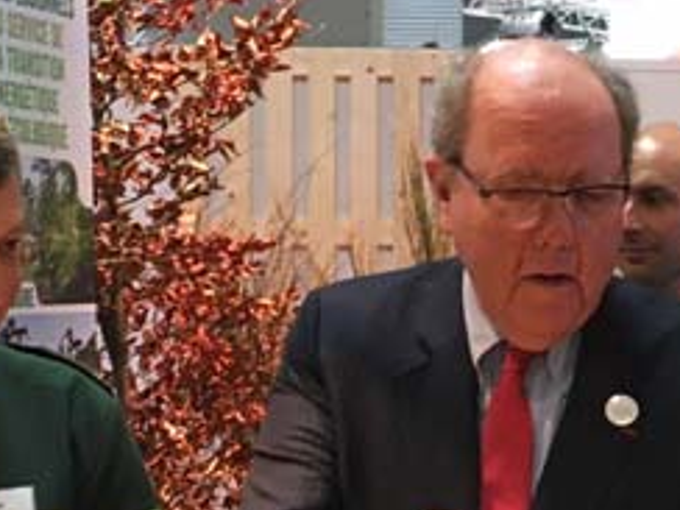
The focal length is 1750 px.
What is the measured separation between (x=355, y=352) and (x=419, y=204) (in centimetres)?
370

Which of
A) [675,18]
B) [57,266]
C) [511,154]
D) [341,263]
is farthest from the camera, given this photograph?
[675,18]

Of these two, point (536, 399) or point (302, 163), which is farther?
point (302, 163)

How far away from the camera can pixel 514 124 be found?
1921 millimetres

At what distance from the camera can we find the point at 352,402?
1.99 meters

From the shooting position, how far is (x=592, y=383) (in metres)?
1.92

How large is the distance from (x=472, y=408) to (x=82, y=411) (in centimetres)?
48

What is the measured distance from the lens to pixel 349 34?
27.9ft

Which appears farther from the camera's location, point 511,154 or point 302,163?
point 302,163

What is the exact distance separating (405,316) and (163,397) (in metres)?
1.73

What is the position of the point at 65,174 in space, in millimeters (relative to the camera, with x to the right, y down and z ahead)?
(-417, -122, 2774)

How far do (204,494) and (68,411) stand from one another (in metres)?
1.61

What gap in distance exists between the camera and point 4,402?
2.06m

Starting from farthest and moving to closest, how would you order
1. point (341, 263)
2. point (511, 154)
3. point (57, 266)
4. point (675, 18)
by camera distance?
1. point (675, 18)
2. point (341, 263)
3. point (57, 266)
4. point (511, 154)

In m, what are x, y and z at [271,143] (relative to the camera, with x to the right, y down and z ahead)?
(-0.30, -0.50, 8.00)

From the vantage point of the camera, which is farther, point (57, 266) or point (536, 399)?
point (57, 266)

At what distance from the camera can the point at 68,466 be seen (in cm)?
207

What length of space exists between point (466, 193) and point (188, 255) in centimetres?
173

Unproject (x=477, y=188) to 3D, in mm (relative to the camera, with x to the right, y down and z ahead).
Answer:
(152, -74, 1940)

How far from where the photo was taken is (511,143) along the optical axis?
1.92m

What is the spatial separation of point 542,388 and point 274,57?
72.5 inches

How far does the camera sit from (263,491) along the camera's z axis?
199cm

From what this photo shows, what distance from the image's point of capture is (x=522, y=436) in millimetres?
1946
